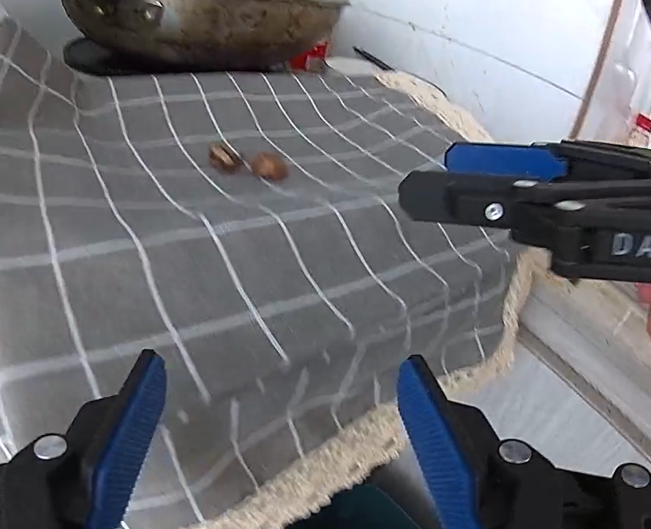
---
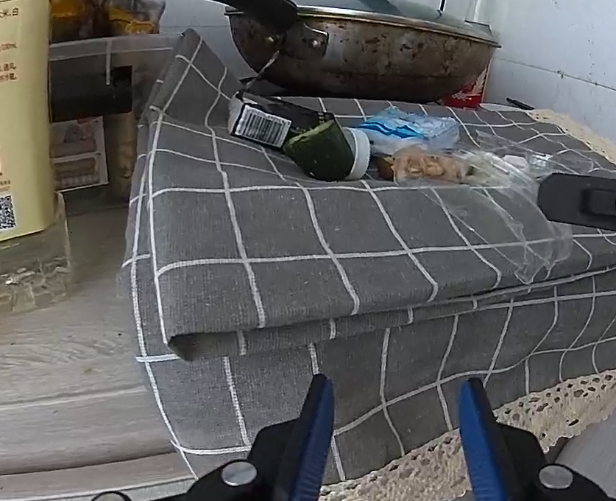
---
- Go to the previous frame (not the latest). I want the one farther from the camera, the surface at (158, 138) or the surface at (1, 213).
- the surface at (158, 138)
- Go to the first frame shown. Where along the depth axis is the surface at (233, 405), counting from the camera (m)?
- 0.170 metres
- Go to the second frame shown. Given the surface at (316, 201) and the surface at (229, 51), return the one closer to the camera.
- the surface at (316, 201)
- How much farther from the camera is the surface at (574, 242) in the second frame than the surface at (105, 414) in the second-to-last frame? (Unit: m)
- 0.117 metres
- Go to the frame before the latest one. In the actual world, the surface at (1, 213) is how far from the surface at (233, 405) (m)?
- 0.121 metres
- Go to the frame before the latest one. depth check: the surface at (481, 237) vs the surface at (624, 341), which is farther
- the surface at (624, 341)
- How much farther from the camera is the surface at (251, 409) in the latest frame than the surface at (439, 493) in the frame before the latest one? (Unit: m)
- 0.080 metres
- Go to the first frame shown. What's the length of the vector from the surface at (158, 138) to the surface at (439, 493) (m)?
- 0.261 metres
